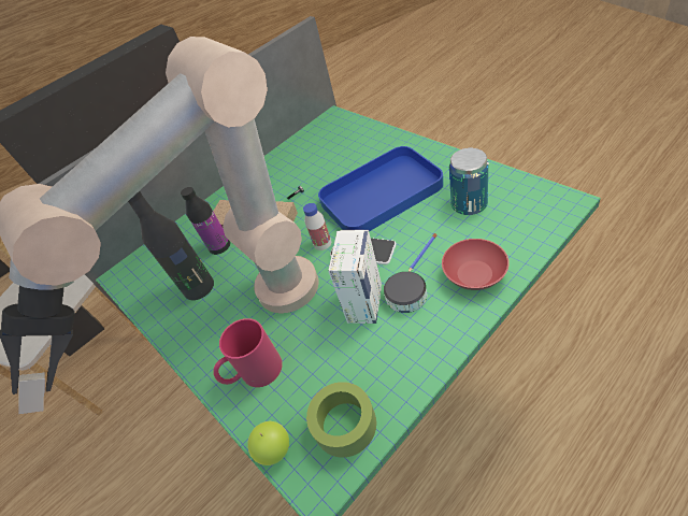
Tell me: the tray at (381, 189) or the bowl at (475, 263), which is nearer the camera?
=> The bowl.
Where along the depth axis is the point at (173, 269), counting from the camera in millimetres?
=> Around 997 millimeters.
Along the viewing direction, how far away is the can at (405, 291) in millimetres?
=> Around 926 millimeters.
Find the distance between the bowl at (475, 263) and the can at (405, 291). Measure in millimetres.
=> Around 168 millimeters.
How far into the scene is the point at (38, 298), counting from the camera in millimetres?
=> Around 674 millimeters.
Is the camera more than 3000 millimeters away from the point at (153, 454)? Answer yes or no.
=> No.
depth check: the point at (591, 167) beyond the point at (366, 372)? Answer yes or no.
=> Yes.
